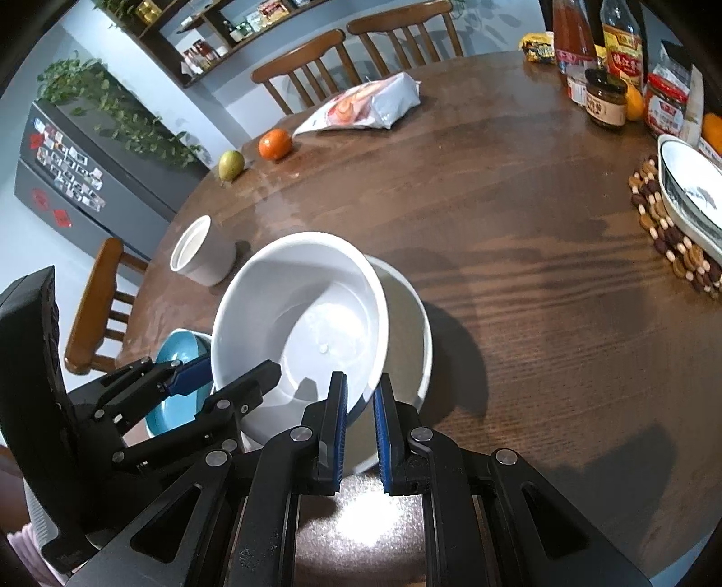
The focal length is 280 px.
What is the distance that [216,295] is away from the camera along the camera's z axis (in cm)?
32.9

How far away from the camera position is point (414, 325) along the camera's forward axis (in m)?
0.157

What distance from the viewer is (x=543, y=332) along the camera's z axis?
0.156 meters

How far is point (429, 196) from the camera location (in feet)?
0.811

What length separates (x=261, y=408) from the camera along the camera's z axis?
161mm

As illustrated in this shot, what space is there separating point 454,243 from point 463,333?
7.8cm

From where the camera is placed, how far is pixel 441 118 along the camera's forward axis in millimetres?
300

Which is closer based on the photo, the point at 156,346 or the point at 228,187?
the point at 156,346

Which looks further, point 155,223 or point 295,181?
point 155,223

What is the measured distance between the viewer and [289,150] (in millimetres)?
423

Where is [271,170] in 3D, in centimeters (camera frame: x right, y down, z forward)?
(-15.1, -24.1, 42.7)

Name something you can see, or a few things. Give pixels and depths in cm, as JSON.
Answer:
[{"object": "table", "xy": [519, 226], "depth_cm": 19.4}]

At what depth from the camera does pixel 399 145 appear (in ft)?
1.002

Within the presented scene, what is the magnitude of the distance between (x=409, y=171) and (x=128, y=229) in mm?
1528

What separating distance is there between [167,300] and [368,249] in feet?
1.251

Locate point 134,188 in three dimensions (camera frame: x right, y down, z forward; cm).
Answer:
(-103.4, -55.6, 87.9)

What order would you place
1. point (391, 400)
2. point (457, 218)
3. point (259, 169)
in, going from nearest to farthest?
point (391, 400) < point (457, 218) < point (259, 169)

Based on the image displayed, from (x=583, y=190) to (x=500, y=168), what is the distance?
8.8 centimetres
